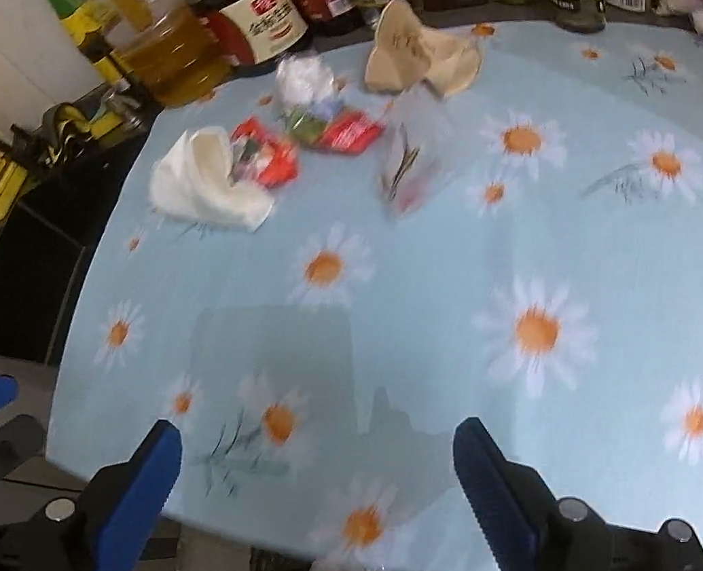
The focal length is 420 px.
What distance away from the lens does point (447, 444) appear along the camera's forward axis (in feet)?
0.619

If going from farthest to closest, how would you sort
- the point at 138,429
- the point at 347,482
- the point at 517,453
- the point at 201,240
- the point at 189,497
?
the point at 201,240, the point at 138,429, the point at 189,497, the point at 347,482, the point at 517,453

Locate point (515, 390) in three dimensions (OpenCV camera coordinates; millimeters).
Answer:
(82, 50, 189)

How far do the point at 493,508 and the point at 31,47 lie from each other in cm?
76.6

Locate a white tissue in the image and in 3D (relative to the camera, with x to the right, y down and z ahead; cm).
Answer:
[210,182], at (-8.8, -6.7, 25.0)

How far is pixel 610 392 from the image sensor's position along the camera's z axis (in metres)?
0.171

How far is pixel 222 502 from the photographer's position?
0.211 meters

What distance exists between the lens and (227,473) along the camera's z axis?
218 mm

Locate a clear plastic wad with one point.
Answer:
(305, 77)

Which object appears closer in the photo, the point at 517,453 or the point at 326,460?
the point at 517,453

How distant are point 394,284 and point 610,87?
0.235 meters

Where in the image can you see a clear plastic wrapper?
[407,168]

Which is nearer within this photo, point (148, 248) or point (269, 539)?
point (269, 539)

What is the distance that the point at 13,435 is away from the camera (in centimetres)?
12.1

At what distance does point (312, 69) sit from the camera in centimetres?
29.3

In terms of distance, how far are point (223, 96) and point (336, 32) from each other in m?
0.142

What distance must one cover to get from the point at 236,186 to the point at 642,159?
10.82 inches

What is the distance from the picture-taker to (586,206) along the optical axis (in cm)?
21.8

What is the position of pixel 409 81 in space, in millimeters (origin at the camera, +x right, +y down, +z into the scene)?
(45, -150, 280)

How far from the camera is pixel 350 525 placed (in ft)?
0.605
